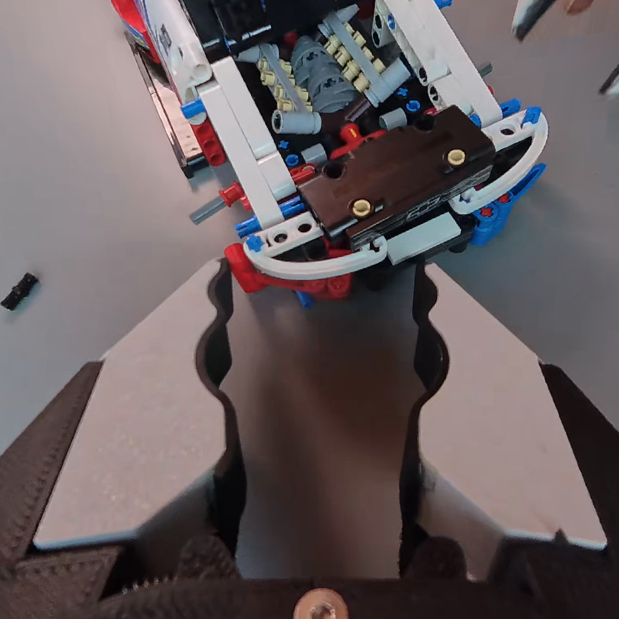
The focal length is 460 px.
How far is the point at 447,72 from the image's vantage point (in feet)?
0.499

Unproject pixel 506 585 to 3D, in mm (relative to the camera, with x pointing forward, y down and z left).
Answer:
(63, 39, -28)

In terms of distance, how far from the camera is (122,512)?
0.066 meters

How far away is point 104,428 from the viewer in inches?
3.11

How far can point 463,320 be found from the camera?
0.103 metres

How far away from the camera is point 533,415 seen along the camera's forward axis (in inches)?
3.11

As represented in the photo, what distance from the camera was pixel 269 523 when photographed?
5.68 inches

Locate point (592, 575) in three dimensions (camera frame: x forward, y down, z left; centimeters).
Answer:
(5.7, 3.4, -3.6)

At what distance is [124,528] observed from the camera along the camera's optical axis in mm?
64

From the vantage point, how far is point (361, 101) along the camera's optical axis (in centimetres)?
15.9

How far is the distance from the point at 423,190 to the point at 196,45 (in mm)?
96

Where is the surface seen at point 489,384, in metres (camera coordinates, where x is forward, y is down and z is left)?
(0.086, 0.014, -0.035)

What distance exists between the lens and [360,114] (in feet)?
0.526
